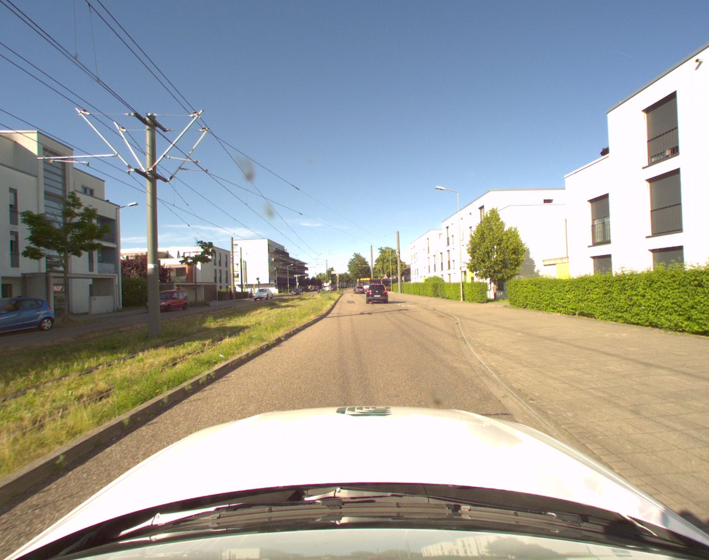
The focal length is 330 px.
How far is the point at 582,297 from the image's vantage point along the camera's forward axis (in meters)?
11.7

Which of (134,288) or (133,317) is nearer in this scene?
(133,317)

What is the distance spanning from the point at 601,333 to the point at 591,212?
1163 centimetres

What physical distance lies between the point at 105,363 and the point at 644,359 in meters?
9.98

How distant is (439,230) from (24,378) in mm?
46449

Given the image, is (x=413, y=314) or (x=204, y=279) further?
(x=204, y=279)

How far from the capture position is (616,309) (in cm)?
1006

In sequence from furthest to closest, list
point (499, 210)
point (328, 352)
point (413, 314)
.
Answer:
point (499, 210) > point (413, 314) > point (328, 352)

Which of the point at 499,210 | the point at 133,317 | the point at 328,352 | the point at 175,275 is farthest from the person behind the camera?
the point at 175,275

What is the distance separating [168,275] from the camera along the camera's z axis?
46632 millimetres

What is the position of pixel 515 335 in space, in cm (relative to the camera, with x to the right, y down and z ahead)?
(418, 141, 851)

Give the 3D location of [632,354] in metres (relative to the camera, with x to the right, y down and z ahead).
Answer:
(4.92, 1.29, 5.77)

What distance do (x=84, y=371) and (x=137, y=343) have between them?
309 cm

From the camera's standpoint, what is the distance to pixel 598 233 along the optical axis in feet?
54.3

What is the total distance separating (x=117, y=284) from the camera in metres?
32.1

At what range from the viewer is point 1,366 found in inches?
286

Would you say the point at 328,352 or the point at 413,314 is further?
the point at 413,314

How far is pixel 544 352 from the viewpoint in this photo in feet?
20.8

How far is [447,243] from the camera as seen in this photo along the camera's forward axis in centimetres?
4054

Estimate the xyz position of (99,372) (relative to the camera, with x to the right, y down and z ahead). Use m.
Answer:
(-4.67, 1.68, 6.13)

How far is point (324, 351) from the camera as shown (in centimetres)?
754

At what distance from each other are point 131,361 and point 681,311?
12670 millimetres

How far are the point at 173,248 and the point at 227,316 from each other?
144 feet
